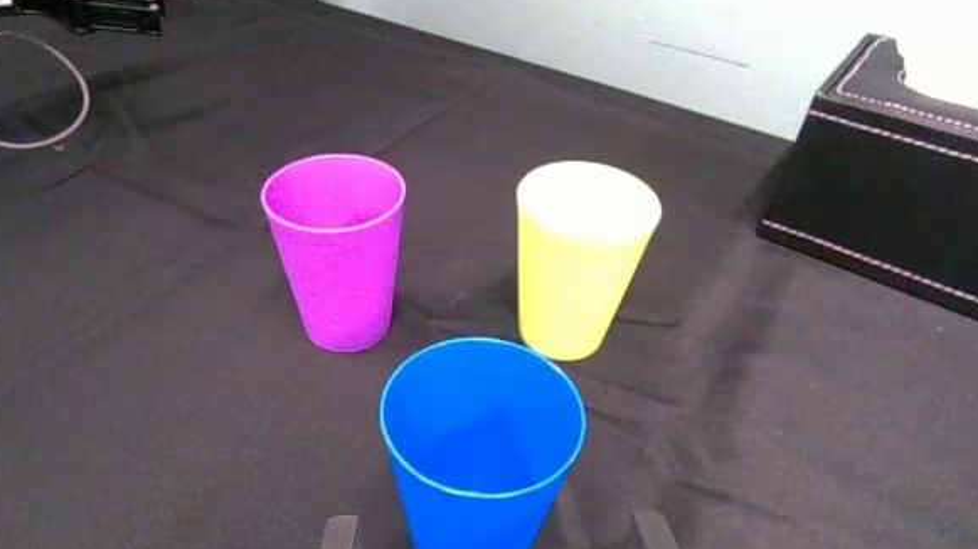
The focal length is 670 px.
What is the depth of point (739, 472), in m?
0.290
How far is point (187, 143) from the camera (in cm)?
48.6
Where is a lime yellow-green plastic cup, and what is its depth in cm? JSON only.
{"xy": [584, 258], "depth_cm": 27.9}
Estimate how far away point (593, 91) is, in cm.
57.1
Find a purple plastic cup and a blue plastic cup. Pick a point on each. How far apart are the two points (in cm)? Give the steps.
Purple plastic cup: at (337, 251), depth ≈ 27.9 cm
Blue plastic cup: at (480, 467), depth ≈ 26.8 cm
Difference across the image ≈ 10.7 cm
Depth difference = 27.9 - 26.8 = 1.1 cm
Distance = sqrt(difference across the image^2 + depth difference^2) = sqrt(10.7^2 + 1.1^2) = 10.8 cm
